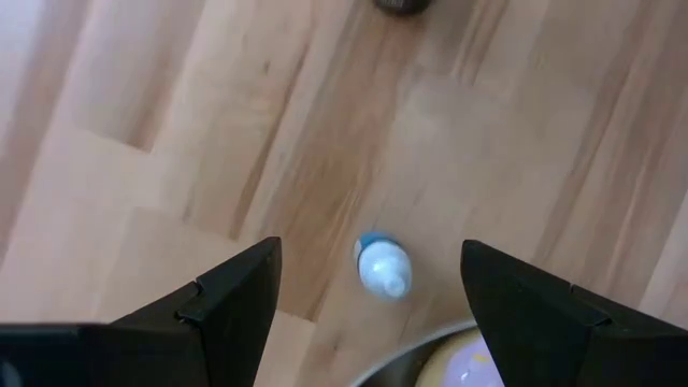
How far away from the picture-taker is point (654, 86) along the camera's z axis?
0.488 feet

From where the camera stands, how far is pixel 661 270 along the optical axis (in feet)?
0.499

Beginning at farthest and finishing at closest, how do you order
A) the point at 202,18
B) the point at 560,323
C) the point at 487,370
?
the point at 202,18 > the point at 487,370 > the point at 560,323

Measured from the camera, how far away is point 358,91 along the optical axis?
146 millimetres

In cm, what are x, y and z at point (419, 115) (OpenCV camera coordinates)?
(3.1, -3.4, 14.7)

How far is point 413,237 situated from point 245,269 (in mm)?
86

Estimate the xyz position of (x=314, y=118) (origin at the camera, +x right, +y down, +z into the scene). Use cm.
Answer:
(-1.4, -3.3, 14.6)

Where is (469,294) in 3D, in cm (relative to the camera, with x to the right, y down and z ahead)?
(3.6, 2.9, 10.2)

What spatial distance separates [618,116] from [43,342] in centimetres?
19.3

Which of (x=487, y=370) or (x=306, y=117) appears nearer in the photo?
(x=487, y=370)

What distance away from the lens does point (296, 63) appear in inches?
5.71

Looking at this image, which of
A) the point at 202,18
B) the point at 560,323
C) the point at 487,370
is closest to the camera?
the point at 560,323

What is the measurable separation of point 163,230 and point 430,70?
131 millimetres

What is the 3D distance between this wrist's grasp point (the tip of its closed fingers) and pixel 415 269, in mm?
46

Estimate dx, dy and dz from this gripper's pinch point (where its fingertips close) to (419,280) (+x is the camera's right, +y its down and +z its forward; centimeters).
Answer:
(2.1, 1.7, 4.0)

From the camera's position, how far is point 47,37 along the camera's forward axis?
142mm

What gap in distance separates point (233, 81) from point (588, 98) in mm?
151

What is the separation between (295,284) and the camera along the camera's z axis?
148 mm

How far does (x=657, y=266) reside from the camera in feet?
0.499

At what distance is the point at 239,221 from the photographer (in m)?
0.147

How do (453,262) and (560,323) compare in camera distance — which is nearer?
(560,323)

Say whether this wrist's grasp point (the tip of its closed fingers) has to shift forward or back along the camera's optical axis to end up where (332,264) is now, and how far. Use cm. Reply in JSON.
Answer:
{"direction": "forward", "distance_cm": 3.9}

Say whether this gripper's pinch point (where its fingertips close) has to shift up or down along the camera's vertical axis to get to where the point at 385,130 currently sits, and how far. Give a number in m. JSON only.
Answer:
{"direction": "up", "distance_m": 0.047}

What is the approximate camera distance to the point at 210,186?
146mm

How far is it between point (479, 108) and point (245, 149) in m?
0.101

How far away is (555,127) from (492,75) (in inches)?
1.38
